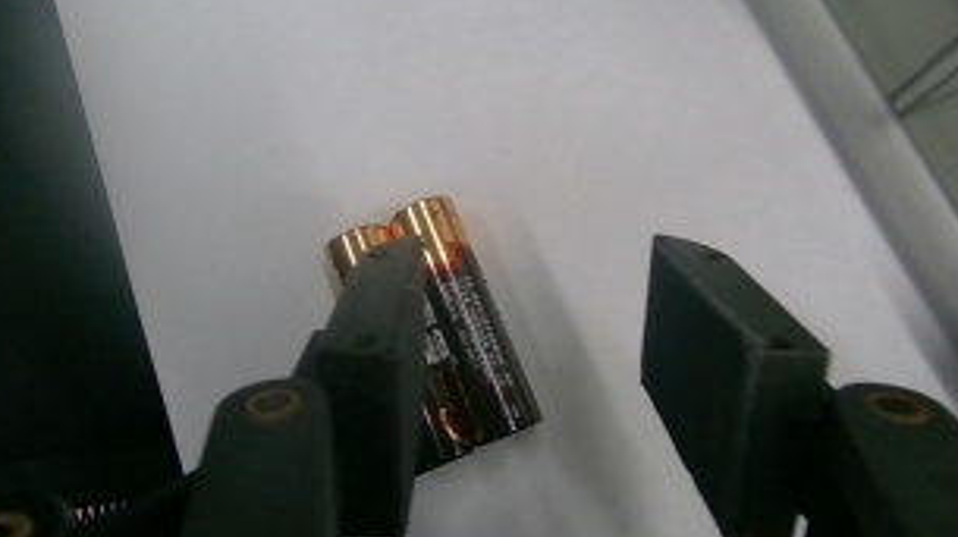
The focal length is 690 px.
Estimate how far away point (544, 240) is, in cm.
14.7
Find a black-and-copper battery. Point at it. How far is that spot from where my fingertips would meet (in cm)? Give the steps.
Where the fingertips would meet: pixel (527, 303), depth ≈ 11.2 cm
Black-and-copper battery: pixel (466, 318), depth ≈ 12.9 cm
Forward = object depth - fingertip depth = 12.9 - 11.2 = 1.7 cm
Right of the fingertips ≈ -1.0 cm
Down from the fingertips ≈ 0.4 cm
Distance = √(forward² + right² + down²) = √(1.7² + (-1.0)² + 0.4²) = 2.0 cm
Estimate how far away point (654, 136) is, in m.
0.151
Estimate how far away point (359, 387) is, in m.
0.075
